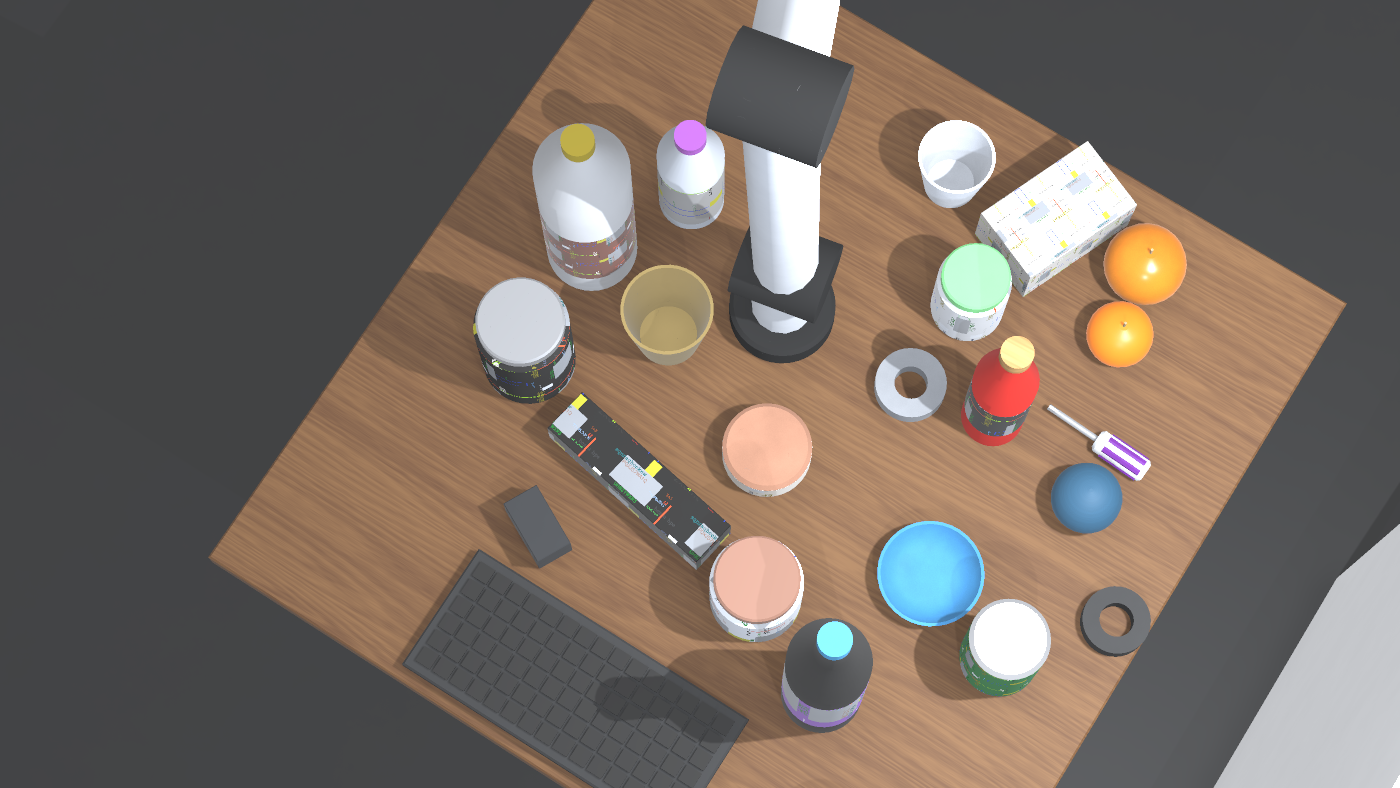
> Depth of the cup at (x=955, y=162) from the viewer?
~2.76 m.
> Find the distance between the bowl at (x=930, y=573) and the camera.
~2.66 m.
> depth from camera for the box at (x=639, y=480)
~2.64 m.
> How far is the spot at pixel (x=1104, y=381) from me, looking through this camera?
~2.71 m.
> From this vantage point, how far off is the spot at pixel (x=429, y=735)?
~3.53 m.
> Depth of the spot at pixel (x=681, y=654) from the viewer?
~2.64 m.
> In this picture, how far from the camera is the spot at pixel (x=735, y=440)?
~2.66 m.
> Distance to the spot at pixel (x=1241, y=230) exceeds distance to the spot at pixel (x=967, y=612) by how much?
~1.06 m.
